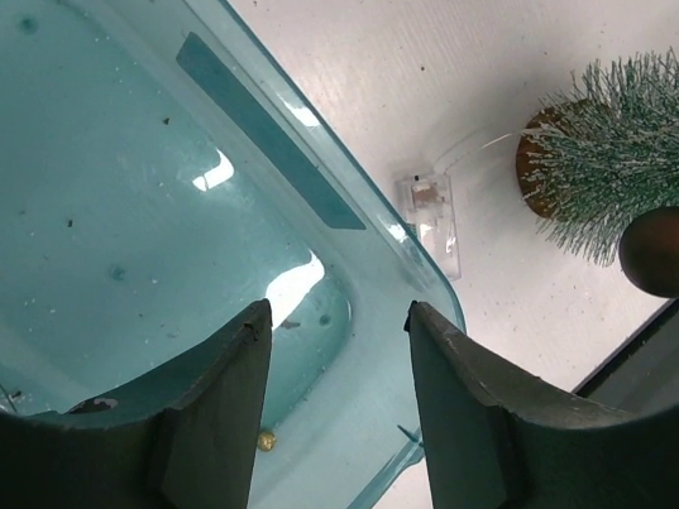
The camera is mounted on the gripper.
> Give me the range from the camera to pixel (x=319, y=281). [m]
Approximately 0.334m.
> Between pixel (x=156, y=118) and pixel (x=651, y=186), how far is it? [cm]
Somewhere around 28.2cm.
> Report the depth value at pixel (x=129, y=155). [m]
Approximately 0.273m.
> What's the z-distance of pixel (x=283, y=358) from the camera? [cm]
About 33.5cm from the camera.
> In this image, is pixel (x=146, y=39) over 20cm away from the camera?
yes
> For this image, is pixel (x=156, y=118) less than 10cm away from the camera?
no
